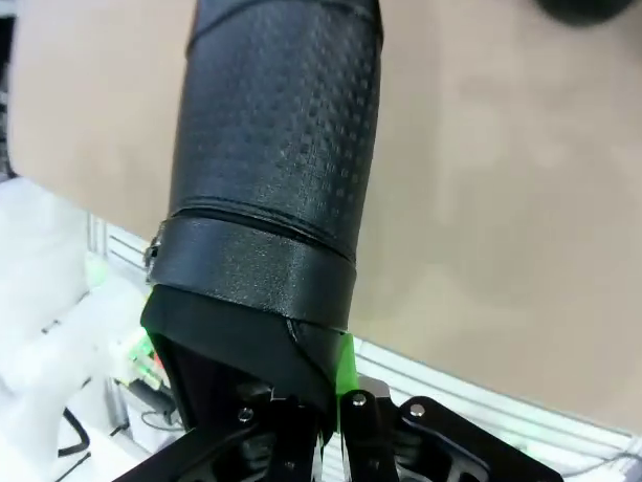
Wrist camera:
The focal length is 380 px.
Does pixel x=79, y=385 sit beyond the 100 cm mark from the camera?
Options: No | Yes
No
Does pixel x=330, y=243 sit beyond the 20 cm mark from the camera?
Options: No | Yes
No
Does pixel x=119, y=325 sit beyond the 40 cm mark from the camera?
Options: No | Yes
Yes
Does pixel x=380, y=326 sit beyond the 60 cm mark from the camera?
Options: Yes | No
No
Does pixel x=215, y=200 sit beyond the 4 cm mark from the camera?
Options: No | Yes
Yes
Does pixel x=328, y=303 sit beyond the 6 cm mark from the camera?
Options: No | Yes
Yes
